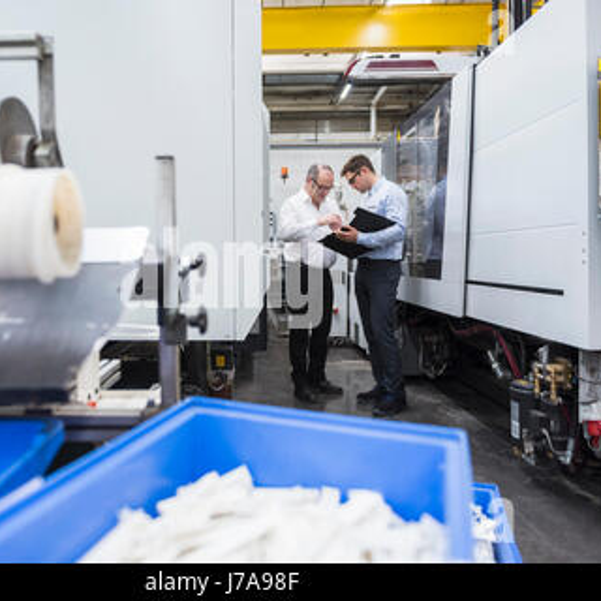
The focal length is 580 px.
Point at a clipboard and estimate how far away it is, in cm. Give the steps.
Location: (361, 226)
Opposite edges: (333, 250), (384, 216)
Span in pixels = sqrt((384 - 333)^2 + (250 - 216)^2) = 61 px
Real span ≈ 42.7 cm
Distance = focal length * real span / span in pixels = 580 * 42.7 / 61 = 406.0 cm
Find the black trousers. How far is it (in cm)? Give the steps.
Location: (380, 320)
Opposite edges: (374, 260), (389, 393)
Span in pixels = sqrt((389 - 374)^2 + (393 - 260)^2) = 134 px
Real span ≈ 93.7 cm
Distance = focal length * real span / span in pixels = 580 * 93.7 / 134 = 405.6 cm
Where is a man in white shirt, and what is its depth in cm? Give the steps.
Location: (310, 280)
Opposite edges: (308, 402), (312, 166)
Span in pixels = sqrt((312 - 308)^2 + (402 - 166)^2) = 236 px
Real span ≈ 182.6 cm
Distance = focal length * real span / span in pixels = 580 * 182.6 / 236 = 448.8 cm
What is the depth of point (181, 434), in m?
1.555
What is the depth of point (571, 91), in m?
2.729
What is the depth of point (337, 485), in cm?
151.0
